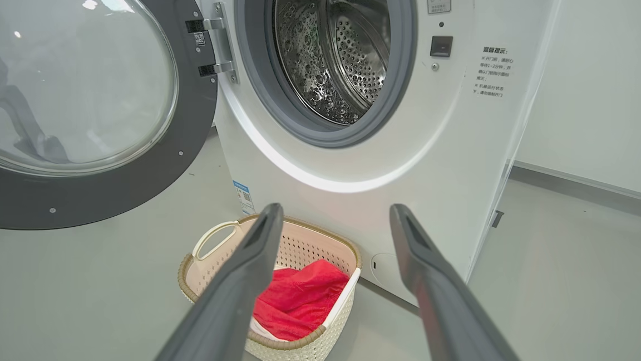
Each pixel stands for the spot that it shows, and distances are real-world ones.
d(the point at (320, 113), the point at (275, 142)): 4 inches
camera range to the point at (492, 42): 10 inches
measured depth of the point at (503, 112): 10 inches
